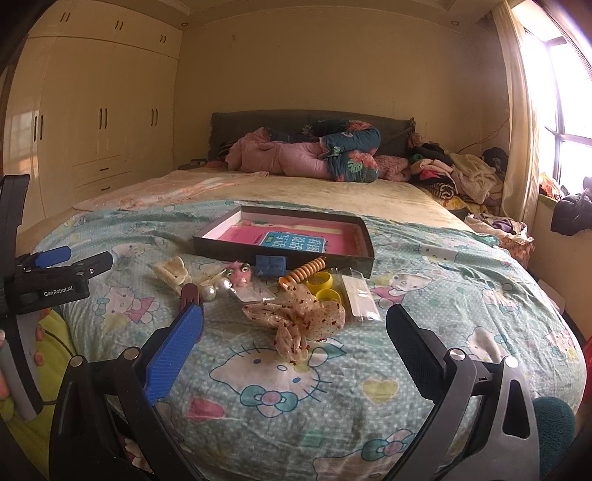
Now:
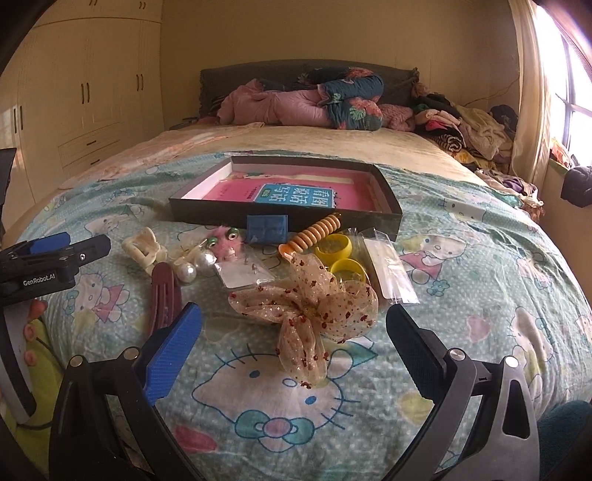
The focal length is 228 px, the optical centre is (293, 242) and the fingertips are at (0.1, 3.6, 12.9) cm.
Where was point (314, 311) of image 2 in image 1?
[301, 321]
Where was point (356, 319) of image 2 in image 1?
[328, 322]
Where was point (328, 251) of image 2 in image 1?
[314, 283]
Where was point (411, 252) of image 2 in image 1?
[381, 286]
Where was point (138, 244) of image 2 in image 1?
[168, 269]
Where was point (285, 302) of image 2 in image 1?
[281, 314]
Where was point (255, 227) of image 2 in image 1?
[262, 264]
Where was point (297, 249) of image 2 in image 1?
[292, 281]
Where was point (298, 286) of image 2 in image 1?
[291, 305]
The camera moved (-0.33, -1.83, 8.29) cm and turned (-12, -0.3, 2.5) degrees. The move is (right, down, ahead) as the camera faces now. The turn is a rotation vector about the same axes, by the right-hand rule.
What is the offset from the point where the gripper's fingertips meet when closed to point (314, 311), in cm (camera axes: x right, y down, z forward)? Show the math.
Match in image 1: (301, 321)
Lens distortion: small
Without the rotation = (301, 321) rotated by (12, 0.3, -2.5) degrees = (304, 270)
Disparity in y = 270 - 311 = -41 px
Pixels from centre = 270 - 242 = 28 px
Depth = (focal length * move down - pixels from centre * move ahead) / disparity = (228 * (-1.83) - 28 * 8.29) / (-41) = (-417.24 - 232.12) / (-41) = -649.36 / (-41) = 15.8 cm
Right of the camera ≈ 1.5 cm
Down from the camera ≈ 5.0 cm
Offset = (right, down, depth) - fingertips = (1.5, 5.0, 15.8) - (0.1, 3.6, 12.9) = (1.4, 1.4, 2.9) cm
Between the fingers? no
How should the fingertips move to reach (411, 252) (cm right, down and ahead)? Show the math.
Match in image 1: (381, 286)
Lens distortion: too large to triangulate
Estimated depth ≈ 23.3 cm
Right of the camera ≈ 13.3 cm
Down from the camera ≈ 1.1 cm
Offset = (right, down, depth) - fingertips = (13.3, 1.1, 23.3) - (0.1, 3.6, 12.9) = (13.2, -2.5, 10.4) cm
Between the fingers? no
